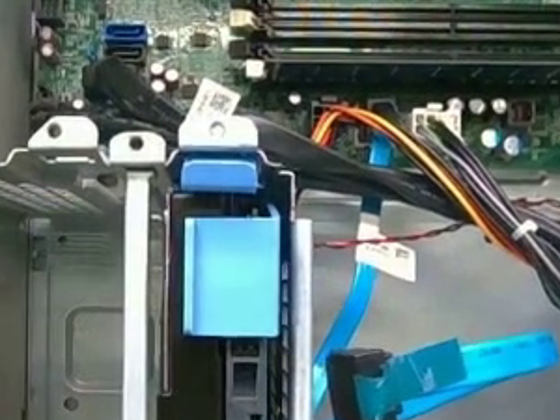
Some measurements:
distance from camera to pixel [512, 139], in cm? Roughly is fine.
31 centimetres
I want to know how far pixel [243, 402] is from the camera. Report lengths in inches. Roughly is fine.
6 inches
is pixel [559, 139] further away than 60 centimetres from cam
no
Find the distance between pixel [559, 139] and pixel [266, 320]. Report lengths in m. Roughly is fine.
0.20 metres
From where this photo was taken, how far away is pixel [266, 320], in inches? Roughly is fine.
6 inches
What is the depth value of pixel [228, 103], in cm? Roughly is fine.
23 centimetres
